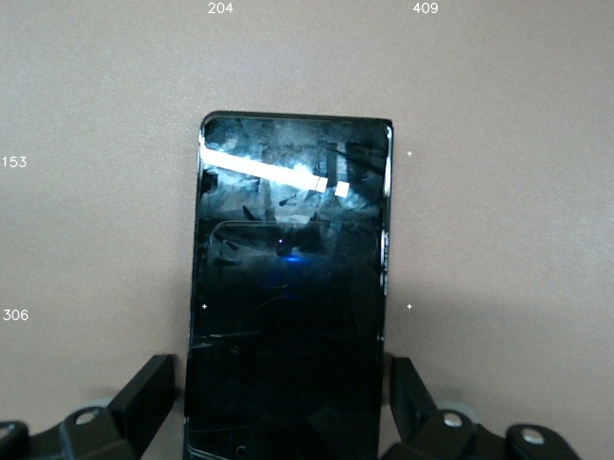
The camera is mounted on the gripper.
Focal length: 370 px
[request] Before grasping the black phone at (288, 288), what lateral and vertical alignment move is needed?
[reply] Centering the claw on the black phone at (288, 288) means moving it 0 cm right and 4 cm up.
